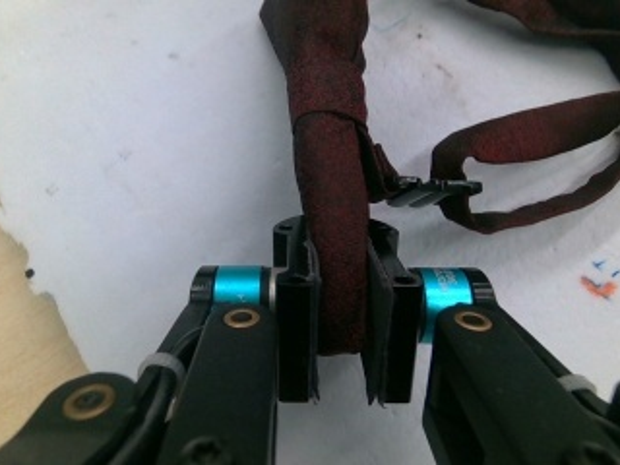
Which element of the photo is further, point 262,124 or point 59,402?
point 262,124

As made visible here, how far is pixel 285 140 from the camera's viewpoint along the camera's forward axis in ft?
0.45

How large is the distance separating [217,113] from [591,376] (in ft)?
0.44

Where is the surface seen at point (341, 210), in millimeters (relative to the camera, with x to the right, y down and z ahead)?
(6, -4, 81)

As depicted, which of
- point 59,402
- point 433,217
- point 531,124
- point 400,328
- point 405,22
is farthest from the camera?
point 405,22

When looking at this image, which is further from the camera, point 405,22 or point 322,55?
point 405,22

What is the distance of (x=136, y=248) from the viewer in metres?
0.13

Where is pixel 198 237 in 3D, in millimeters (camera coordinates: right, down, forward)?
(-35, 2, 129)

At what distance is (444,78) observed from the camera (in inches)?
5.54

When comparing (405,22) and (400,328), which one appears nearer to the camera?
(400,328)

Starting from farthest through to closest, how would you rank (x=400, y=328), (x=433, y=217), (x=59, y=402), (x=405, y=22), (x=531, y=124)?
(x=405, y=22) → (x=433, y=217) → (x=531, y=124) → (x=400, y=328) → (x=59, y=402)

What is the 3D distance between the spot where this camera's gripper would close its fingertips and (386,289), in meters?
0.04

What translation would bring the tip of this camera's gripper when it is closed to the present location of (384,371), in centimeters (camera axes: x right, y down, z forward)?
(0.9, 1.8, -3.7)

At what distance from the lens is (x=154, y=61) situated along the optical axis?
0.485 feet

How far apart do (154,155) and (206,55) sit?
4.2 cm

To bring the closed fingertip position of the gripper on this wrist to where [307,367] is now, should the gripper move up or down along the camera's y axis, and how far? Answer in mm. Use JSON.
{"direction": "down", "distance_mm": 17}

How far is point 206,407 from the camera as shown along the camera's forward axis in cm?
5.0

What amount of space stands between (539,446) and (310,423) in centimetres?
7.7

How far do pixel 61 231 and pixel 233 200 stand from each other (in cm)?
5.7

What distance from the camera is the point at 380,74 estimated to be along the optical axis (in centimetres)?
14.2

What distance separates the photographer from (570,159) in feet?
0.43

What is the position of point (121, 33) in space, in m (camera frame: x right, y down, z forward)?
(-0.070, -0.074, 0.152)

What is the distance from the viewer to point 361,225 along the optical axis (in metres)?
0.08

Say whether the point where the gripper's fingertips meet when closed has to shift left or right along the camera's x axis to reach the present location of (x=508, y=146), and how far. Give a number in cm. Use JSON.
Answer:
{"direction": "right", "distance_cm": 4.5}

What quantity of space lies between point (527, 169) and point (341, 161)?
77 millimetres

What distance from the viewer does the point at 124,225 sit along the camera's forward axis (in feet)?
0.43

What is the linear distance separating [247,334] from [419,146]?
0.306 feet
